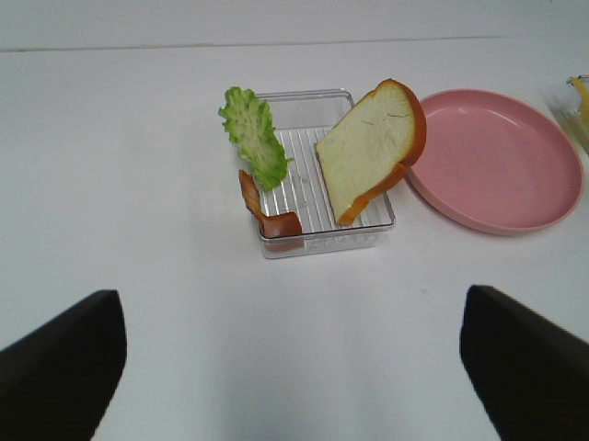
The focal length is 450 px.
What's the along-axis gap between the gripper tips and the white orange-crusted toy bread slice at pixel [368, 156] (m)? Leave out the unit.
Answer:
0.335
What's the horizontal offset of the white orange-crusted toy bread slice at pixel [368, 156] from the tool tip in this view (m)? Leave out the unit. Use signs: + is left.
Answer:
-0.081
